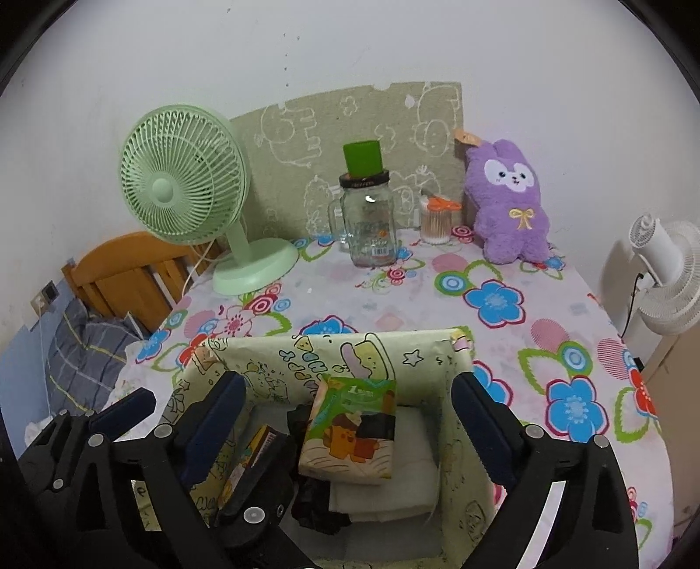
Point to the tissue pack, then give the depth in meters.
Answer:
(350, 433), 0.141 meters

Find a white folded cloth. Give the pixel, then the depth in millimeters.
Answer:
(416, 455), 152 millimeters

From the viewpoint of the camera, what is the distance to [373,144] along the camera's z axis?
31.3 cm

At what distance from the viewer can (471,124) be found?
0.364 m

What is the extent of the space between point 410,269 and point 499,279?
0.437 feet

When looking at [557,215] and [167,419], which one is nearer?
[167,419]

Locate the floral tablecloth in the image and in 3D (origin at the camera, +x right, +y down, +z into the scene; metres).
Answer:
(503, 307), at (0.192, 0.009, 0.294)

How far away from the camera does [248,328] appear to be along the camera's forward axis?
34.8cm

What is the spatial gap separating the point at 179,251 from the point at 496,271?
670 mm

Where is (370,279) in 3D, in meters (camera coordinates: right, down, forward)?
(0.033, -0.030, 0.390)

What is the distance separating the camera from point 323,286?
39.5 centimetres

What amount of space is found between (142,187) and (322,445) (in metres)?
0.376

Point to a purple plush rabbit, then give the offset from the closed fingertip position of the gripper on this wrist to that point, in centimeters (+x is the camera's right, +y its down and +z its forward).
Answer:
(508, 201), offset (23.6, -18.1, 20.0)

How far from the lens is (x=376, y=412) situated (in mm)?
153

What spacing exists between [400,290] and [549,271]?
9.58 inches

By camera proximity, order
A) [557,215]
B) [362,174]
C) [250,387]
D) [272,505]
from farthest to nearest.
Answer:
1. [557,215]
2. [362,174]
3. [250,387]
4. [272,505]

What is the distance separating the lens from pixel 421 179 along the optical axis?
44.6 centimetres

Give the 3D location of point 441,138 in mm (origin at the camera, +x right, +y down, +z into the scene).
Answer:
(164, -283, 392)

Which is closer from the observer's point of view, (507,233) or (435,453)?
(435,453)

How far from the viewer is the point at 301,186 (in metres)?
0.483

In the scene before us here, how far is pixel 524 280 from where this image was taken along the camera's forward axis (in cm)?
32.5

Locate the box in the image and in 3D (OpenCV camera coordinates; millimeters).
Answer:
[455, 451], at (62, 87, 128)
